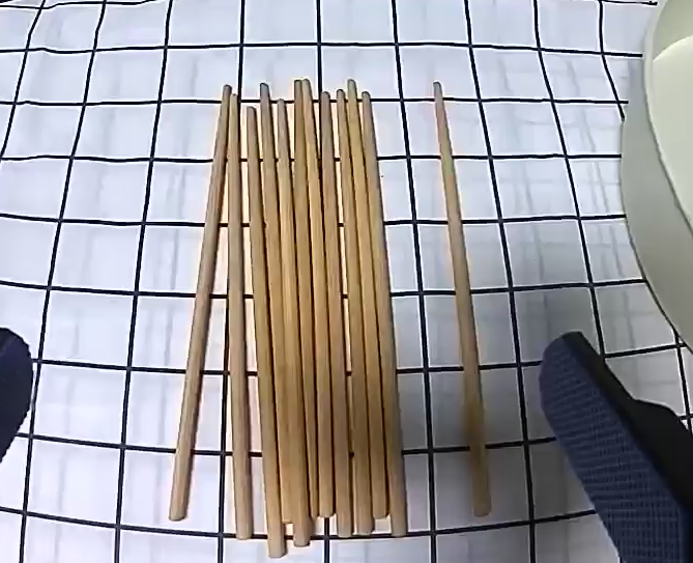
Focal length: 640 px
pixel (294,353) distance from lens:
300 mm
pixel (369,439) depth value:
287 mm
lens-to-pixel (161,309) distance:
306 mm
further back: pixel (76,202) or pixel (324,490):
Pixel (76,202)
pixel (200,187) depth:
331 mm
viewer distance to pixel (283,152):
337 mm
